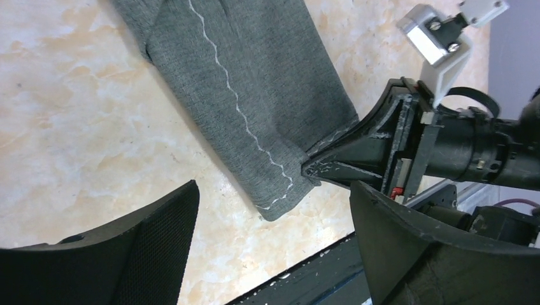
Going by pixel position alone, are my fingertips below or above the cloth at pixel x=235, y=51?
below
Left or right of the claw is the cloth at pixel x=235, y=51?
left
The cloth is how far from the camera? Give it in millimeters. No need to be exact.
258
